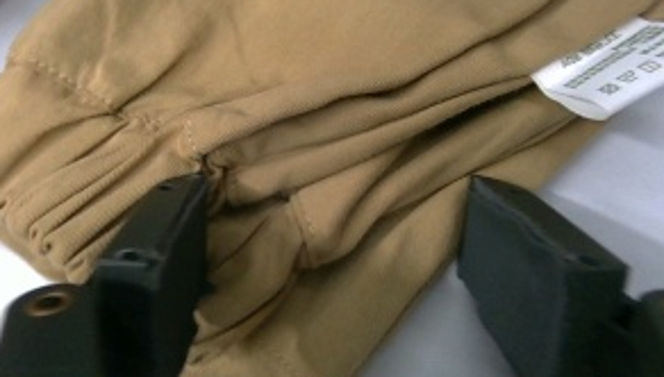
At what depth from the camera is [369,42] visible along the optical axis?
92 mm

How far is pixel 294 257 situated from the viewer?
0.276 feet

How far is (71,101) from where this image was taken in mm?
101

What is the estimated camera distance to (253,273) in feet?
0.28

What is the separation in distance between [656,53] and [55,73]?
0.11 m

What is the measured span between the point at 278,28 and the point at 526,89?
0.167 ft

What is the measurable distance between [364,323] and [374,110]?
38 millimetres

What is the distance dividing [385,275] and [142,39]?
0.07m

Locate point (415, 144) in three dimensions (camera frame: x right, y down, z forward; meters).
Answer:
(0.015, -0.008, 0.090)

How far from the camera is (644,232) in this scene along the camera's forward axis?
0.10 m

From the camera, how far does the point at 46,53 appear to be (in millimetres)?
105

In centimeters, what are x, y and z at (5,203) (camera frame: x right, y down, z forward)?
(-6.4, 0.3, 9.1)

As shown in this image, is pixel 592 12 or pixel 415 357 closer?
pixel 592 12

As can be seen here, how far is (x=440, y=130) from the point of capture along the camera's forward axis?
0.294 ft

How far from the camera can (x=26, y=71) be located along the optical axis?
10.6cm

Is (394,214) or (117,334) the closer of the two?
(117,334)

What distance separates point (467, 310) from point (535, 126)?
39mm

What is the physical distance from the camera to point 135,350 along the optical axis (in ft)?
0.21

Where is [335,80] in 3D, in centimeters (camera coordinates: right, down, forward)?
(0.0, -1.9, 8.5)

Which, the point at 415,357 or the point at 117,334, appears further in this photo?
the point at 415,357

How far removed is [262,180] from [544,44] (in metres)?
0.05

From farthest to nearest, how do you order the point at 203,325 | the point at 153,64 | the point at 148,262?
the point at 153,64, the point at 203,325, the point at 148,262

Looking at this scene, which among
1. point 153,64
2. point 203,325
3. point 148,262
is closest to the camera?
point 148,262
